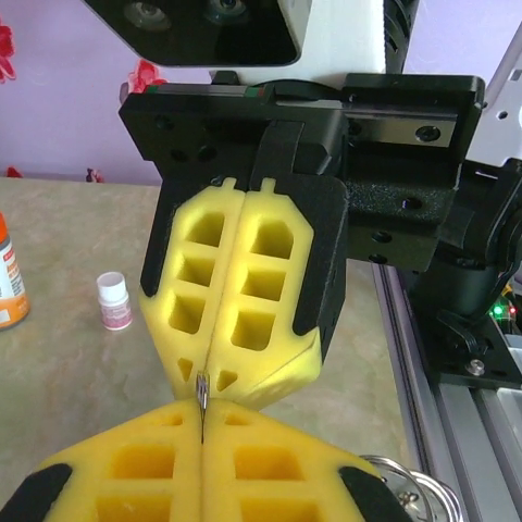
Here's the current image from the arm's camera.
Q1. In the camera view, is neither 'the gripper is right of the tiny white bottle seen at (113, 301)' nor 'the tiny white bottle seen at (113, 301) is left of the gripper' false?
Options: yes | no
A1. yes

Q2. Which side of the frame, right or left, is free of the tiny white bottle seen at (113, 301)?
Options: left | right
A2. right

